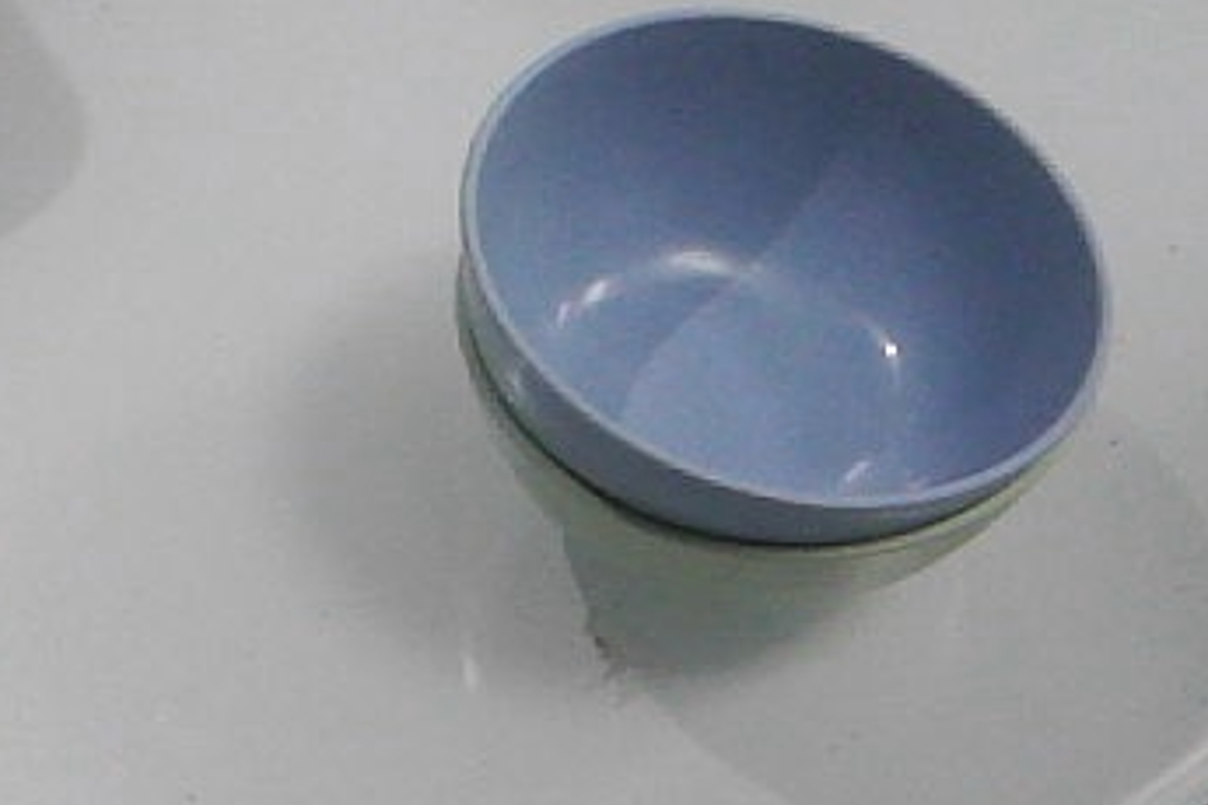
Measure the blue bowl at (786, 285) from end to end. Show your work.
True size ≈ 13.4 cm
Edge pixels: (463, 280), (1101, 280)
Apparent size = 1101 - 463 = 638 px
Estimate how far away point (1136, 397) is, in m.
0.41
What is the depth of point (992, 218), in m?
0.38
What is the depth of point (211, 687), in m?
0.39
